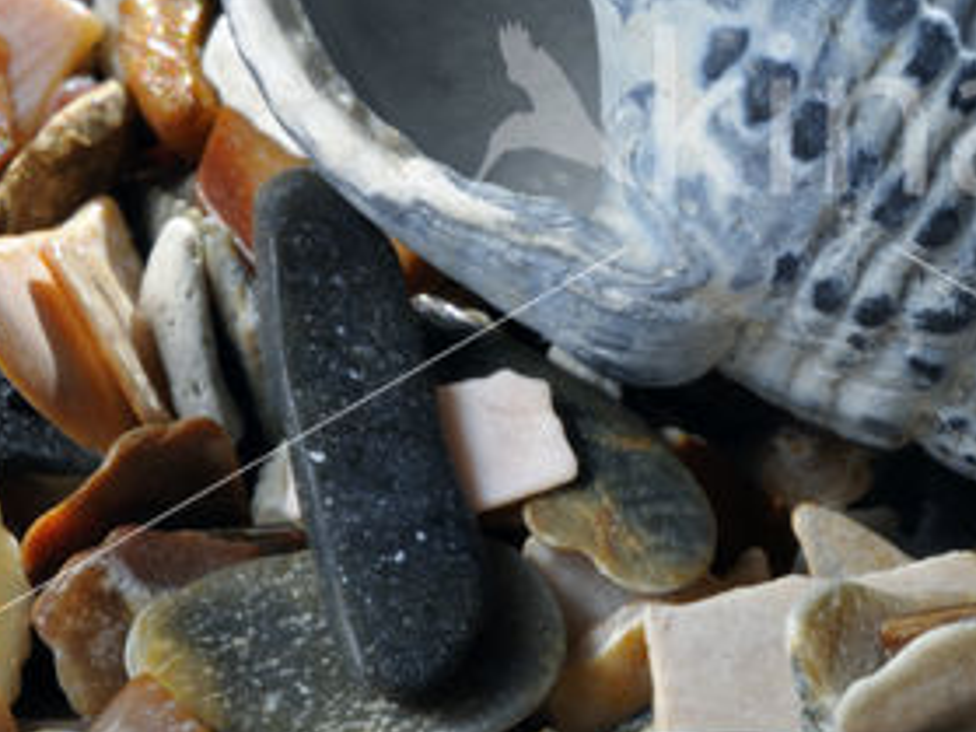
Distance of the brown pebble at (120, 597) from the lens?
Roughly 70 mm
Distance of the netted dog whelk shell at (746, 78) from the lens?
Roughly 67 mm
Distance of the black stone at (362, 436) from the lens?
Roughly 70 mm
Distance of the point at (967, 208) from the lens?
Roughly 68 mm
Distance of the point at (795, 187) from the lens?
Roughly 67 mm
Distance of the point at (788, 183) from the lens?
Roughly 67 mm
